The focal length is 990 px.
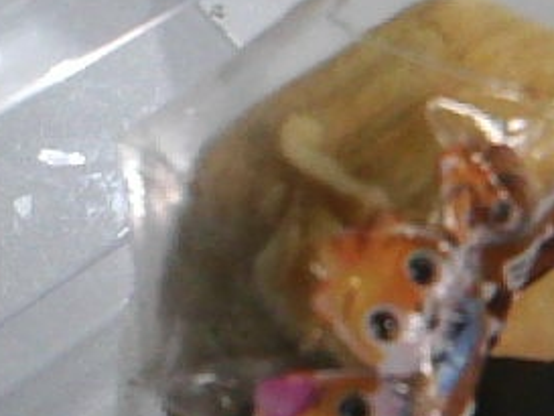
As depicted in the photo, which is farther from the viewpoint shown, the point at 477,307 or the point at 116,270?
the point at 116,270

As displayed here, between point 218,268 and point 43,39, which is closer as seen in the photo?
point 218,268

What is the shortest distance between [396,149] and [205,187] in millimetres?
24

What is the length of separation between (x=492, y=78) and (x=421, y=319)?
0.133 ft

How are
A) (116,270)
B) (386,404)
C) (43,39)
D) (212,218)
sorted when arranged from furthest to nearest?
(43,39) → (116,270) → (212,218) → (386,404)

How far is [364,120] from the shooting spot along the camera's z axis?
0.115m

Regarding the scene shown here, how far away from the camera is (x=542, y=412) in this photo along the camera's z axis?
0.100m

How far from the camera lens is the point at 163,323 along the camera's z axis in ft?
0.384

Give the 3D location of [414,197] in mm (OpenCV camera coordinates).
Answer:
(14, -1, 103)

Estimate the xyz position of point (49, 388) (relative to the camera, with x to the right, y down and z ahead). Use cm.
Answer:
(-7.2, 5.8, 33.8)

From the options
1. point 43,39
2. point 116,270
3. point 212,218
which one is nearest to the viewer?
point 212,218

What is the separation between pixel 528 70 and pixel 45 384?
0.815ft

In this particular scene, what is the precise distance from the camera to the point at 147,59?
39.0 centimetres

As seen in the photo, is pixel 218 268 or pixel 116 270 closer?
pixel 218 268

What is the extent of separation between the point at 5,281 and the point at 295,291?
0.272 meters

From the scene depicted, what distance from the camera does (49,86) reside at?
38.5 cm

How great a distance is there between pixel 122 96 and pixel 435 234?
11.60 inches

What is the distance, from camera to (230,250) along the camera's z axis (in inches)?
4.36

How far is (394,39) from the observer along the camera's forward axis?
13.1 cm

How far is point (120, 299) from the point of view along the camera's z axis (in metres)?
0.349

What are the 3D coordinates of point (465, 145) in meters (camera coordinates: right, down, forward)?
(0.021, -0.007, 0.110)

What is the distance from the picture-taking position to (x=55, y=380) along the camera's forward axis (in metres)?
0.339
